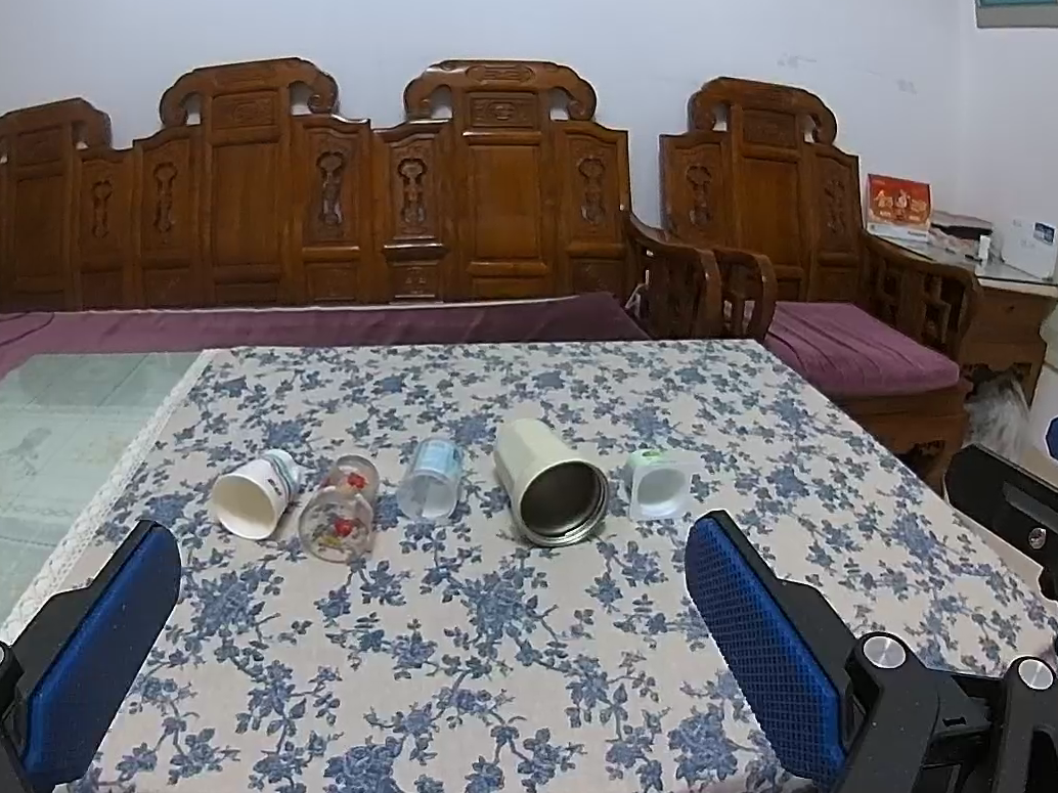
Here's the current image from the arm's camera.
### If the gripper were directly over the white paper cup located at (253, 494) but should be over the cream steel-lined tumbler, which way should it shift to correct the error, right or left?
right

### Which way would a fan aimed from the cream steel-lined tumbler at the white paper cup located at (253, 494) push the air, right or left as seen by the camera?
left

